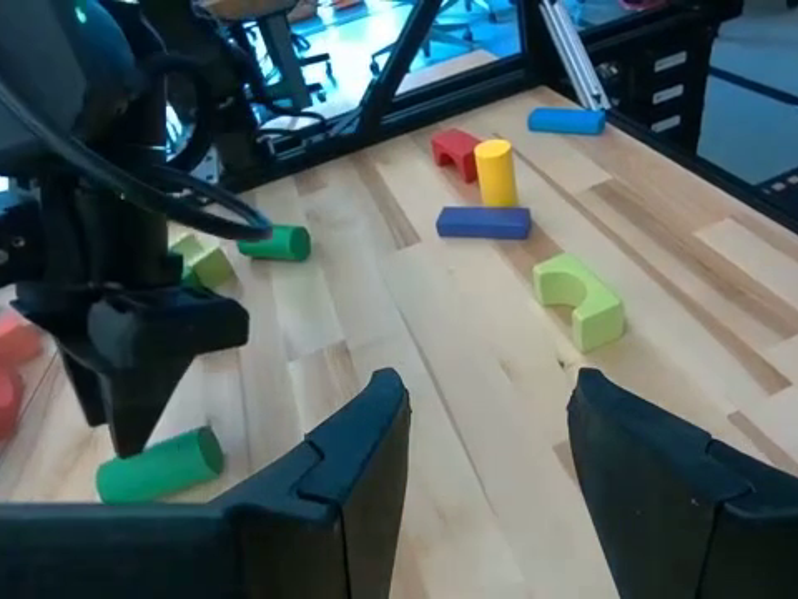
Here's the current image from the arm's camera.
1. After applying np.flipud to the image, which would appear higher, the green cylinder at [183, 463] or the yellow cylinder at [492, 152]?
the green cylinder
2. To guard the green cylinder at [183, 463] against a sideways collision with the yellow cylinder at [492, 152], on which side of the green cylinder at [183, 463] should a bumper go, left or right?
right
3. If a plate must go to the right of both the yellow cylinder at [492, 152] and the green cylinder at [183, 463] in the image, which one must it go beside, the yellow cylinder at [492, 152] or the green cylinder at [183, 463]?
the yellow cylinder
